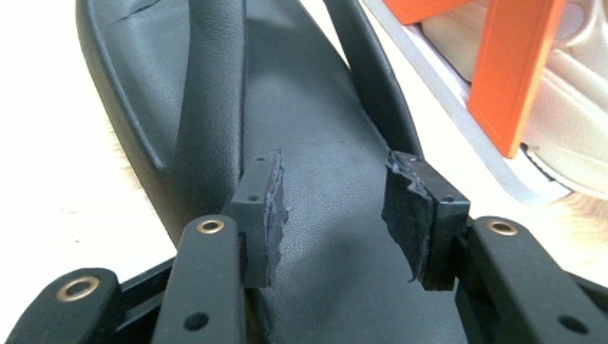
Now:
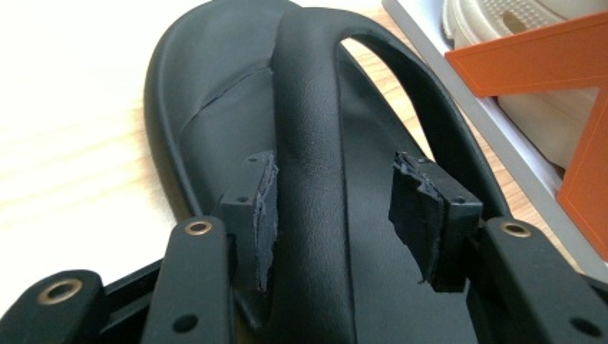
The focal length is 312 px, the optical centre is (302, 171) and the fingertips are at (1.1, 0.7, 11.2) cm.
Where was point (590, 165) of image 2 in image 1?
[488, 69]
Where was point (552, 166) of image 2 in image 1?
[467, 84]
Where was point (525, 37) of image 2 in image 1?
out of view
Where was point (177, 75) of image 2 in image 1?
out of view
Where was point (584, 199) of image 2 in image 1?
[486, 103]
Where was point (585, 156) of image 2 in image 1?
[484, 65]
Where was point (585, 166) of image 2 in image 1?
[485, 74]
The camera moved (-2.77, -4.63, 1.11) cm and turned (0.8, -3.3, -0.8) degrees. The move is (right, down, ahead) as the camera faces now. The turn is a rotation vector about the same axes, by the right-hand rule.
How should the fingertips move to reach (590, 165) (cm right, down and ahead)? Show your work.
Match in image 1: (488, 69)
Lens distortion: small
With the camera's turn undone = (488, 69) rotated by (-0.8, 3.3, 0.8) degrees = (514, 73)
Shift in y = 73 − 165 = -92 px
Pixels from centre = 73 − 171 = -98 px
Depth = (focal length × move down − pixels from centre × move ahead) / shift = (312 × (-4.63) − (-98) × 1.11) / (-92) = (-1444.56 − (-108.78)) / (-92) = -1335.78 / (-92) = 14.5 cm
Right of the camera = (x − centre x) × depth / focal length = (590 − 302) × 14.5 / 312 = 13.4 cm
Down from the camera = (y − centre y) × depth / focal length = (165 − 171) × 14.5 / 312 = -0.3 cm
From the fingertips = (right, down, depth) − fingertips = (13.4, -0.3, 14.5) − (1.1, 0.7, 11.2) = (12.3, -1.0, 3.3) cm
If I closed now, would that point be between the fingertips? no
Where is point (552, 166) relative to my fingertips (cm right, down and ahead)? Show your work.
Match in image 1: (467, 84)
Lens distortion: small
With the camera's turn undone = (467, 84) rotated by (-0.8, 3.3, 0.8) degrees = (491, 88)
Shift in y = 88 − 166 = -78 px
Pixels from centre = 88 − 171 = -83 px
Depth = (focal length × move down − pixels from centre × move ahead) / shift = (312 × (-4.63) − (-83) × 1.11) / (-78) = (-1444.56 − (-92.13)) / (-78) = -1352.43 / (-78) = 17.3 cm
Right of the camera ≈ 14.1 cm
Down from the camera ≈ -0.2 cm
From the fingertips = (right, down, depth) − fingertips = (14.1, -0.2, 17.3) − (1.1, 0.7, 11.2) = (13.0, -0.9, 6.1) cm
If I closed now, would that point be between the fingertips? no
